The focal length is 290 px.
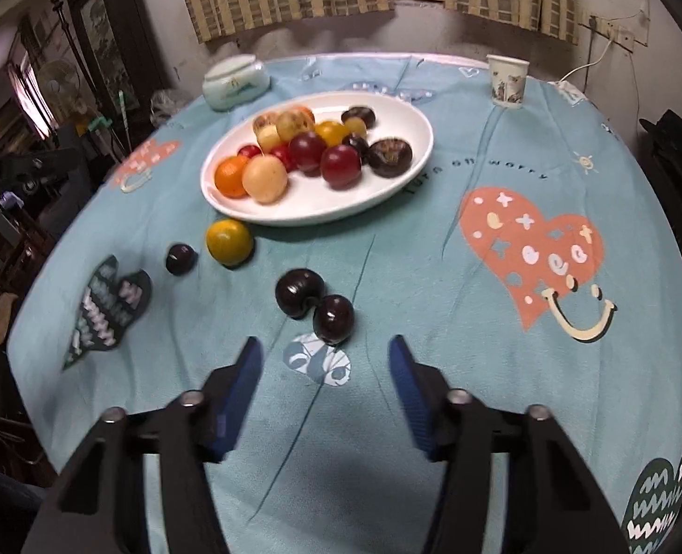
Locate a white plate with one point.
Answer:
(312, 208)

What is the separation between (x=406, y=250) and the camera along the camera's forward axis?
8.70 inches

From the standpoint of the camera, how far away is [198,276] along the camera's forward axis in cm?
23.6

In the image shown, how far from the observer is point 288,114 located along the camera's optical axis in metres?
0.259

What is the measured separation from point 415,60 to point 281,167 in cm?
45.4

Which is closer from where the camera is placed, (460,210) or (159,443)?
(159,443)

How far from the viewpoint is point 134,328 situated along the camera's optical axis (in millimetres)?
212

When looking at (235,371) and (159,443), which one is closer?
(159,443)

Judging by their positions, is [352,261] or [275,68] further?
[275,68]

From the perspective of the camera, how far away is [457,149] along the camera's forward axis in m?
0.287

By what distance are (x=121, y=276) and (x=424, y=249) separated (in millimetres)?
311

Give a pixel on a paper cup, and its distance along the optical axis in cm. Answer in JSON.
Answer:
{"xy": [508, 79], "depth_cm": 30.1}

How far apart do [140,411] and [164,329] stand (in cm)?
7.5

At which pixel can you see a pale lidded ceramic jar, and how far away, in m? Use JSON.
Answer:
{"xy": [236, 82], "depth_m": 0.400}

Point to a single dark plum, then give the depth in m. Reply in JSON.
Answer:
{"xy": [180, 259], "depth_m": 0.232}

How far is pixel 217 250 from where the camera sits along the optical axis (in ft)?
0.720

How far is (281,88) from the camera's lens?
1.480 feet

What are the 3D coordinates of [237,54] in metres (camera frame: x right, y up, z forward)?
(-0.476, 1.048, 0.984)

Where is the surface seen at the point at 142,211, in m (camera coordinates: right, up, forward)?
(-0.262, 0.085, 0.306)

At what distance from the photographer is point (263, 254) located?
238 mm

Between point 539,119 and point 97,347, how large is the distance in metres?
0.640
